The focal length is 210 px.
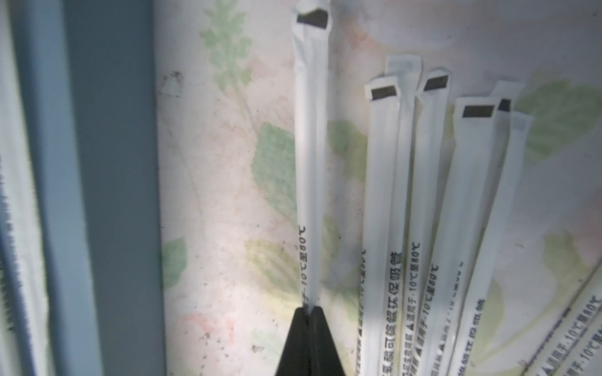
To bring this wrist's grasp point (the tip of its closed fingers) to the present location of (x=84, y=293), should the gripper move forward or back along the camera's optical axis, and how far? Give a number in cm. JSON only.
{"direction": "back", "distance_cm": 2.3}

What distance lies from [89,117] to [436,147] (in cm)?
13.3

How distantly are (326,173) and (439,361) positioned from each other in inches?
4.32

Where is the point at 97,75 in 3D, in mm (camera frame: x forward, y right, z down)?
(69, -67, -36)

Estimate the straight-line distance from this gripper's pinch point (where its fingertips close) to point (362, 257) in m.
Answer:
0.038

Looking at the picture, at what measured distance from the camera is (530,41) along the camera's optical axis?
0.088 metres

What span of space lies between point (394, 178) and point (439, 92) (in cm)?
3.9

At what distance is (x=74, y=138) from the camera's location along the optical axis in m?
0.063

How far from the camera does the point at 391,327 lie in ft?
0.372

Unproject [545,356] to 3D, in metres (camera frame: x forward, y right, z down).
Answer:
(0.116, 0.134, 0.083)

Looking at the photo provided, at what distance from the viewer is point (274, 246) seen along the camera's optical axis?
11.1 centimetres

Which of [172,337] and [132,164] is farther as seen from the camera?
[172,337]

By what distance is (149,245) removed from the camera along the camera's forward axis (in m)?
0.103

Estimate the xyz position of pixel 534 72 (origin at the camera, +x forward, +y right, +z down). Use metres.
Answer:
(0.090, 0.099, -0.049)

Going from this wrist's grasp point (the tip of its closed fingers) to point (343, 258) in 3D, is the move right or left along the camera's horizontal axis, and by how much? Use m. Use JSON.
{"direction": "right", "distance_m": 0.021}

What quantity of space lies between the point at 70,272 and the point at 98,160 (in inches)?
1.44

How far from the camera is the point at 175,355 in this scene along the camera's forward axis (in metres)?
0.128

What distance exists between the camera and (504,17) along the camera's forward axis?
0.285 ft

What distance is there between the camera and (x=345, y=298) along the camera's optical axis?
11.5 centimetres

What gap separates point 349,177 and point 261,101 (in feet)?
0.173

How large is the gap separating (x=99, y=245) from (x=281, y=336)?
0.097m

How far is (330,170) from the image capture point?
0.102 meters

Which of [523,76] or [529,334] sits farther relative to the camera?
[529,334]

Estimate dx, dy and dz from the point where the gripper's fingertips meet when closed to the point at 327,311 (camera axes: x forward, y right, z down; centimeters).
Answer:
(2.2, 1.3, 1.0)

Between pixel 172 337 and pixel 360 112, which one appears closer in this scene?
pixel 360 112
